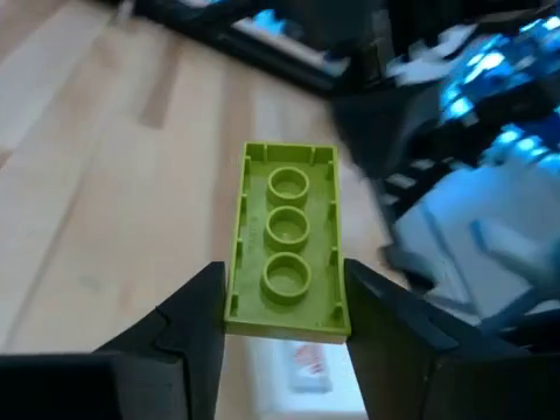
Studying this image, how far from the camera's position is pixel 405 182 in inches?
25.77

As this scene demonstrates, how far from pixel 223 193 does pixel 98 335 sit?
0.150 metres

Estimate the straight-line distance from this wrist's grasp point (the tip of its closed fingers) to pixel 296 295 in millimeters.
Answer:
12

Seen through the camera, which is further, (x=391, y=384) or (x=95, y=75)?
(x=95, y=75)

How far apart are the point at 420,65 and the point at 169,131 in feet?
0.678

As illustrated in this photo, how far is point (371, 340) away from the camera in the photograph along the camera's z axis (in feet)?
0.266

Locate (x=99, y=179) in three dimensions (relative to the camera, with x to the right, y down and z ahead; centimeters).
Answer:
(-12.3, -2.1, 24.8)

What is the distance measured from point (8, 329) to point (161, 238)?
99 mm

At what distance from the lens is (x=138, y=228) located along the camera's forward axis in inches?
9.32

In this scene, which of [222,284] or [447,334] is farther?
[222,284]

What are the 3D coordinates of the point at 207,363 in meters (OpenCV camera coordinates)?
(-0.015, 0.030, 0.074)

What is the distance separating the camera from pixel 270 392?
0.189m

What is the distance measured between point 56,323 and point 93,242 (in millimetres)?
54

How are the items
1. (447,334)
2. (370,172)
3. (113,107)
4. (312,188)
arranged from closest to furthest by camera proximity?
(447,334) < (312,188) < (370,172) < (113,107)

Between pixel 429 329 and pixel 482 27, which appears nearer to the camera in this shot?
pixel 429 329

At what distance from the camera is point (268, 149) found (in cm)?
12.7

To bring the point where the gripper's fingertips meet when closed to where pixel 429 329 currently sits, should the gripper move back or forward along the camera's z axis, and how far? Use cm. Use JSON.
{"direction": "back", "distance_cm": 4.2}

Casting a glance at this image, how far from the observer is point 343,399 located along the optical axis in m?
0.205

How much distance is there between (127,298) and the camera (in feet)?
0.661

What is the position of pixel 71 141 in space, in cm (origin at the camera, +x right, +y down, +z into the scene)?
(-14.9, -4.9, 25.8)

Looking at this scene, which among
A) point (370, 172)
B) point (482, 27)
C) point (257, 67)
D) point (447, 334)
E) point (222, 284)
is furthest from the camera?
point (257, 67)

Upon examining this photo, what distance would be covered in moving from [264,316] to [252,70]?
1.488 ft

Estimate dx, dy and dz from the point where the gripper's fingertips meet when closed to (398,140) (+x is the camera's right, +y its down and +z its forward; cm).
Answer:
(4.9, -5.0, 5.6)

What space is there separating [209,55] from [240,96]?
8.5cm

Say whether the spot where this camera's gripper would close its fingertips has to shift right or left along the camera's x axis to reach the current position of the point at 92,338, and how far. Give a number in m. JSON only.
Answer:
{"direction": "left", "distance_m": 0.094}

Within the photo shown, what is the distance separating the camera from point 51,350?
0.166 meters

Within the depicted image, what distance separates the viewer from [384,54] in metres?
0.195
